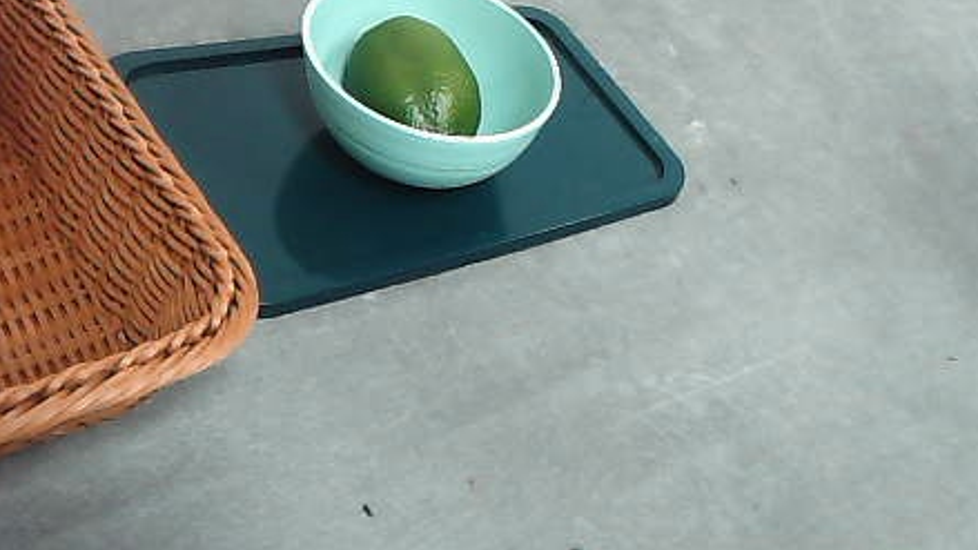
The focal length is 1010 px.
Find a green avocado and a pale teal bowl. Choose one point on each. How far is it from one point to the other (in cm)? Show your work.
Green avocado: pixel (408, 72), depth: about 45.9 cm
Pale teal bowl: pixel (513, 61), depth: about 50.1 cm
Gap across the image: about 4.9 cm
Depth gap = 50.1 - 45.9 = 4.2 cm
Total distance = sqrt(gap across the image^2 + depth gap^2) = sqrt(4.9^2 + 4.2^2) = 6.5 cm
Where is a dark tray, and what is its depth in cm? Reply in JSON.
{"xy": [330, 232], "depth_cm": 45.5}
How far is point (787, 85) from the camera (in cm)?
64.9
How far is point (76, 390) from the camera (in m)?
0.309
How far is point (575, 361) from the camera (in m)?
0.454
